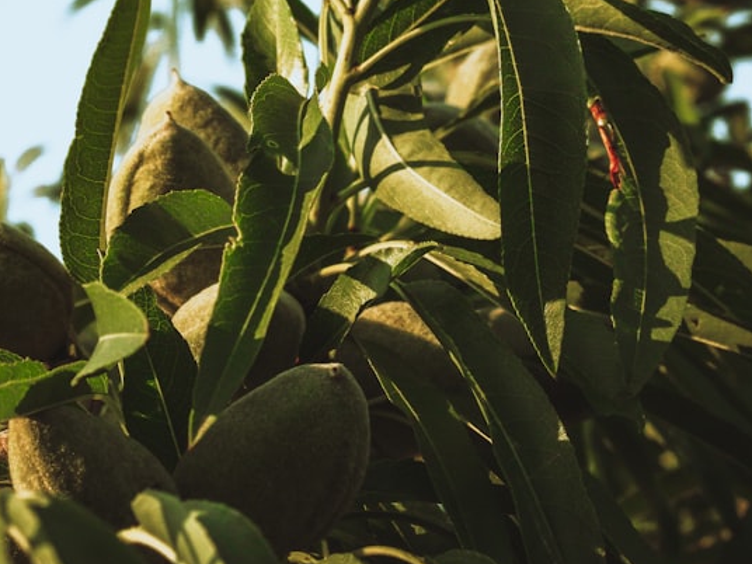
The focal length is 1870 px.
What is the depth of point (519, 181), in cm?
31.3
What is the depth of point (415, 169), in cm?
35.4
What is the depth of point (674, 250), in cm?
32.6
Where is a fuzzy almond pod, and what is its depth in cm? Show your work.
Location: (166, 176)
Endpoints: (163, 118), (185, 299)
Span in the image = sqrt((185 - 163)**2 + (299 - 118)**2) = 182 px
True span ~ 3.5 cm
Depth = focal length * true span / span in the image = 1870 * 3.5 / 182 = 36.0 cm
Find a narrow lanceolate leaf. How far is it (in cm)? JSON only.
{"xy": [535, 131], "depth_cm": 31.4}
